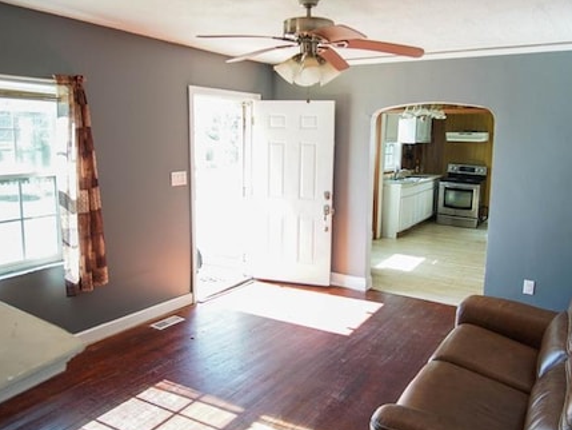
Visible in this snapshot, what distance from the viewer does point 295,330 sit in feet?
12.9

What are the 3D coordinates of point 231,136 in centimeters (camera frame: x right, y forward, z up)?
(-74, 627, 107)

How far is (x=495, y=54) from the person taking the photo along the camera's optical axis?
12.7 feet

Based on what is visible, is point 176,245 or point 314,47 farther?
point 176,245

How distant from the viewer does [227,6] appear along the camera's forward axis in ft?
9.26

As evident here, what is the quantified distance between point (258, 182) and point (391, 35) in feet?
7.39

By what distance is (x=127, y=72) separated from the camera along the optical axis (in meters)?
3.67

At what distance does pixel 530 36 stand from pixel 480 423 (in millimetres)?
2907

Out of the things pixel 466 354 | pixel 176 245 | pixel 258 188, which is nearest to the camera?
pixel 466 354

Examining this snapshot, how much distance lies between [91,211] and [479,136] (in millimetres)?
7348

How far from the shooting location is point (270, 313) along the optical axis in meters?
4.32

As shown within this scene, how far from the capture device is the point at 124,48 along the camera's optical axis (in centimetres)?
362

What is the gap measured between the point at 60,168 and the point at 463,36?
318 cm

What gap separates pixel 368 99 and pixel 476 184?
456cm

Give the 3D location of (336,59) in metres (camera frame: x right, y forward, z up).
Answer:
(0.30, 2.67, 0.93)

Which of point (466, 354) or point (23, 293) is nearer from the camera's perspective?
point (466, 354)

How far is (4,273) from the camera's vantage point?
3.19 meters

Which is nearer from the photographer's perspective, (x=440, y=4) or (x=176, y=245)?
(x=440, y=4)

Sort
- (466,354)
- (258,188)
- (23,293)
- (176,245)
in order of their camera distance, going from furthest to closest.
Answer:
(258,188)
(176,245)
(23,293)
(466,354)

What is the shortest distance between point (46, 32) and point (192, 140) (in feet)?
4.85

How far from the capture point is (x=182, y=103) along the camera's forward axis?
13.7ft

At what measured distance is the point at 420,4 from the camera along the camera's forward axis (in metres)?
2.64

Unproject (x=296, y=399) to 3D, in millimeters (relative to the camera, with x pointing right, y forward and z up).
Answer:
(72, 2902, -1152)
